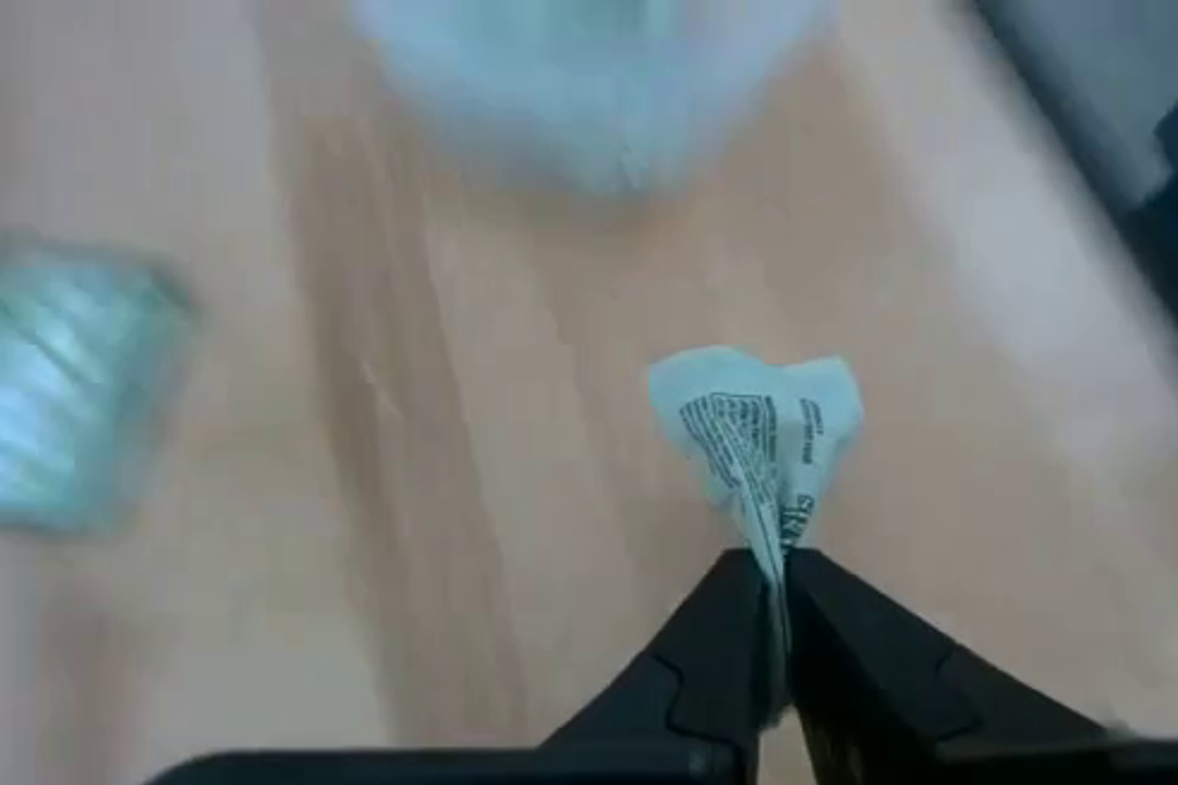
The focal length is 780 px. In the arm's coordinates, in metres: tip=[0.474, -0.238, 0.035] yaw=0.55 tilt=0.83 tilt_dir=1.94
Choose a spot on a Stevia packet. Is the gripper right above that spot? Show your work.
Stevia packet: at (757, 431)
Spot straight below the gripper: (765, 573)
Offset right in the image ~ -0.001 m
Offset up in the image ~ 0.019 m
Image right, in the arm's axes = (cos(yaw), sin(yaw)) = (cos(0.55), sin(0.55)) = (0.853, 0.523)
Image up, in the arm's axes = (-sin(yaw), cos(yaw)) = (-0.523, 0.853)
Move = offset right * image right + offset up * image up = -0.001 * (0.853, 0.523) + 0.019 * (-0.523, 0.853) = (-0.011, 0.016) m
New position = tip + move = (0.474, -0.238) + (-0.011, 0.016) = (0.463, -0.222) m
Distance to move = sqrt((-0.011)**2 + 0.016**2) = 0.019 m
Lined up (within 0.02 m)? 0.019 < 0.02, so yes
